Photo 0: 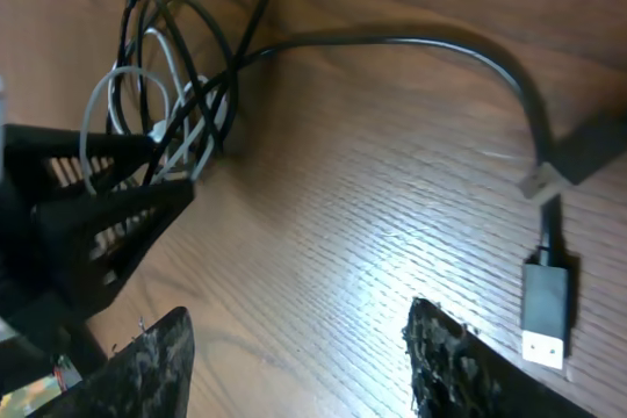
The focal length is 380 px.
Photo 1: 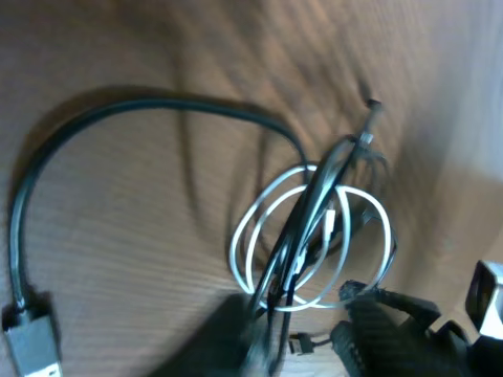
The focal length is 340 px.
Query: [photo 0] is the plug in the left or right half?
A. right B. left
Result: A
